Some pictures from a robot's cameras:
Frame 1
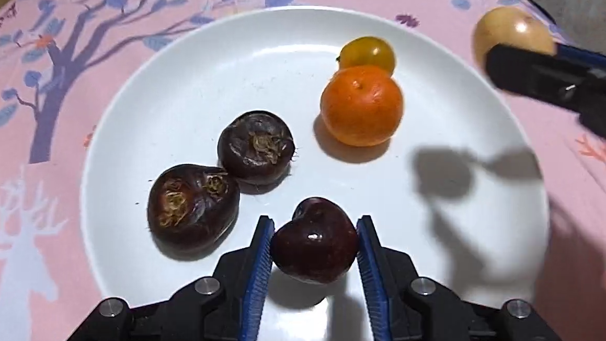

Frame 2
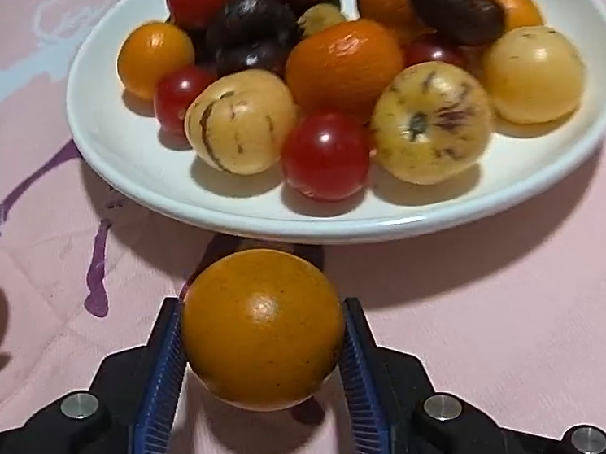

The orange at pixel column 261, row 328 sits ten centimetres from the camera.
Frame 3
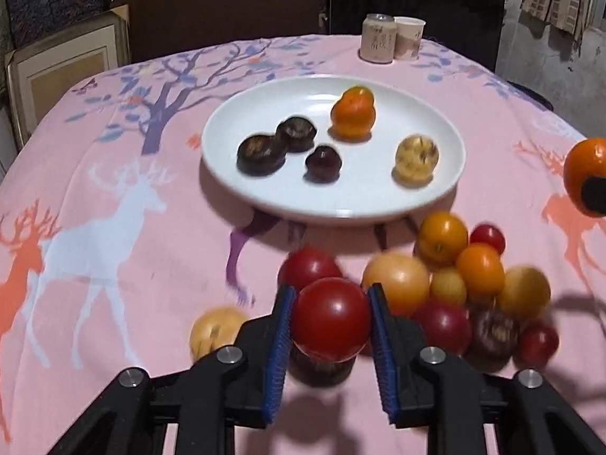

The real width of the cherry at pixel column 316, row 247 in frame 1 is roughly three centimetres.
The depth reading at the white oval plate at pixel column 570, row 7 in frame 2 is twenty centimetres.
